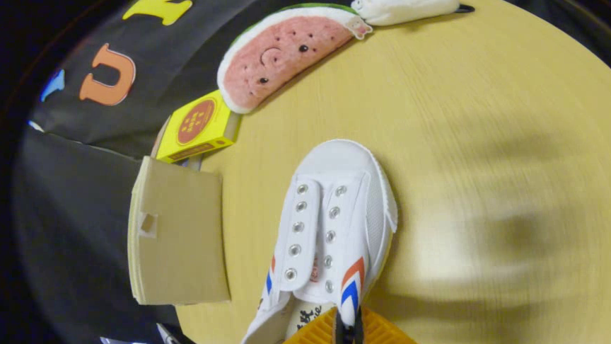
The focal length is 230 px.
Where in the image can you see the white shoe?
(327, 232)

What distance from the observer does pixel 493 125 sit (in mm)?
133

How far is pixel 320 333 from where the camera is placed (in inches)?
3.52

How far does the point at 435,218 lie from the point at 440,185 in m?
0.030

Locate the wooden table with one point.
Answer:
(496,125)

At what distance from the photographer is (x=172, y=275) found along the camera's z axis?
10.31 inches

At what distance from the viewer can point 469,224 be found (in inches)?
4.98

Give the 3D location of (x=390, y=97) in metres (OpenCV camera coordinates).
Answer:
(0.083, -0.094, 0.218)

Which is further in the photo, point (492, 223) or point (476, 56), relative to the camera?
point (476, 56)

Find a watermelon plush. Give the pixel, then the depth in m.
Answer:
[285,52], 0.306 m

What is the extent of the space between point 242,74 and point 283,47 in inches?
3.44

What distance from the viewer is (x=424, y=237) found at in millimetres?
147

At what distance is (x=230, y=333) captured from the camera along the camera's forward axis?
289 mm

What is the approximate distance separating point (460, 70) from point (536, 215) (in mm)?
173

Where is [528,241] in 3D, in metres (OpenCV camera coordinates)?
(0.147, 0.047, 0.090)

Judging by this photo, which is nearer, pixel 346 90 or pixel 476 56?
pixel 476 56

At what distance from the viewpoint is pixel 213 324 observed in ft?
1.097

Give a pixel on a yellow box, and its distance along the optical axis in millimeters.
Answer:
[199,125], 478 millimeters

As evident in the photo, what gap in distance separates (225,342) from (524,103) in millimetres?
585

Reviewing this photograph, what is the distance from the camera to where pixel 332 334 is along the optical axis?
0.288 feet

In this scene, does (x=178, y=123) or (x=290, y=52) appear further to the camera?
(x=178, y=123)
